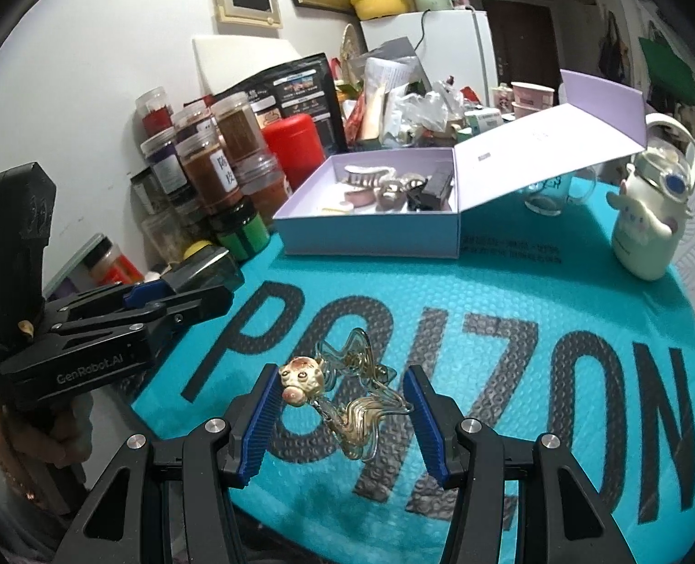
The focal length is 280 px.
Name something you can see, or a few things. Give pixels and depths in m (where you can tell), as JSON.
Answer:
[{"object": "small pig charm", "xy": [300, 378], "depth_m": 0.106}, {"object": "glass star-shaped dish", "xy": [355, 396]}]

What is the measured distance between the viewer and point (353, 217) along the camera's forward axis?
0.994 feet

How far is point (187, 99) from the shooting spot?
0.41 m

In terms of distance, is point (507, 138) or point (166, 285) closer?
point (166, 285)

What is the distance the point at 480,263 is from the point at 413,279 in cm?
7.8

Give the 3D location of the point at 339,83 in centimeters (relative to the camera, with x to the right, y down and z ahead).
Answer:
(-2.0, -58.7, 67.9)

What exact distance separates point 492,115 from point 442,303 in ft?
1.50

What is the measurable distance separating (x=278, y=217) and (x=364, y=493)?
12.12 inches

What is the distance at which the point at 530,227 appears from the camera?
309 millimetres

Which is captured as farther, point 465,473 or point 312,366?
point 312,366

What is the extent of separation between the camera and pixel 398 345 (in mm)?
234

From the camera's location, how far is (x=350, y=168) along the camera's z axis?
15.30 inches

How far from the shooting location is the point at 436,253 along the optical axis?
301mm

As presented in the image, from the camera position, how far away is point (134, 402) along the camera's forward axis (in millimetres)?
238

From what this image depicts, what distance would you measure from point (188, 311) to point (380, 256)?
0.24 meters

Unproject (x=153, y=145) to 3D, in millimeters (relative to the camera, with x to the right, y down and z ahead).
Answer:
(-277, -201, 299)

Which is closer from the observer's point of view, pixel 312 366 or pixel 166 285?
pixel 312 366

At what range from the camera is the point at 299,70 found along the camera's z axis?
0.44 m
